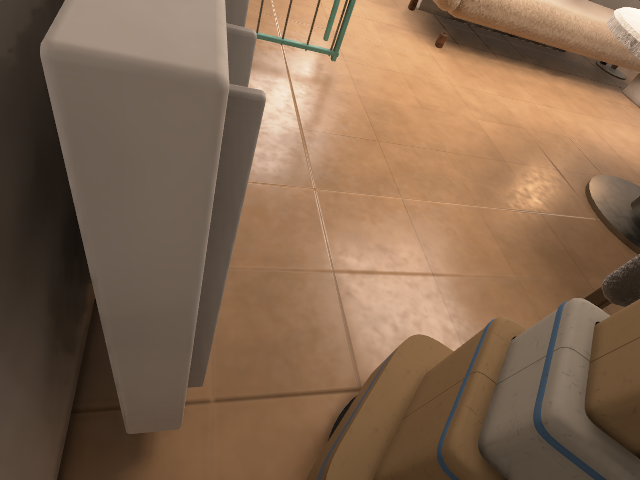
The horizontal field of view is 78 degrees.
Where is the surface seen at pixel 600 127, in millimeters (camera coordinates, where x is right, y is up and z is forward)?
(2181, 875, 3054)

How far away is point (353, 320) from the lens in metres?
1.232

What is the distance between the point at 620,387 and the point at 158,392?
65.2 cm

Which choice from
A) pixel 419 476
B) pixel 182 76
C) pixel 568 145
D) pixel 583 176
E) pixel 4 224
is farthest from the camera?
pixel 568 145

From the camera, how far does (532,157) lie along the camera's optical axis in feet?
7.729

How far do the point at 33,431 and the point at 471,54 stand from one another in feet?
11.918

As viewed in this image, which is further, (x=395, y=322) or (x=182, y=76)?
(x=395, y=322)

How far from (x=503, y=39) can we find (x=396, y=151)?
281.2 cm

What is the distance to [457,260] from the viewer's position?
155.9 centimetres

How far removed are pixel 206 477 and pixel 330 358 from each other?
425 mm

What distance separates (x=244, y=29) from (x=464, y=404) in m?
0.603

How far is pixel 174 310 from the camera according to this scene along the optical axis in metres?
0.463

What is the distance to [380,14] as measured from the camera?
3.208 m

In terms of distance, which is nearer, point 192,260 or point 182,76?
point 182,76

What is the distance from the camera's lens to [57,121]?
0.260 metres

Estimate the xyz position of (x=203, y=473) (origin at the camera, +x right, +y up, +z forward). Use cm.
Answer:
(-25.5, -51.1, 86.0)

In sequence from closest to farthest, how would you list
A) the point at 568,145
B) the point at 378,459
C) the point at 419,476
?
the point at 419,476 → the point at 378,459 → the point at 568,145

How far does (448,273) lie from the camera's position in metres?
1.496

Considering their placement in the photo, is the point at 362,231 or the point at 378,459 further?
the point at 362,231

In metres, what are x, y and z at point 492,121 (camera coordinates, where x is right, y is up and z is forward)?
(1.105, 0.759, 2.517)

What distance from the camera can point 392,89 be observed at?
2.378m

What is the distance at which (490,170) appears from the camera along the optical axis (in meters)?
2.102

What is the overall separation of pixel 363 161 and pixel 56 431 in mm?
1457
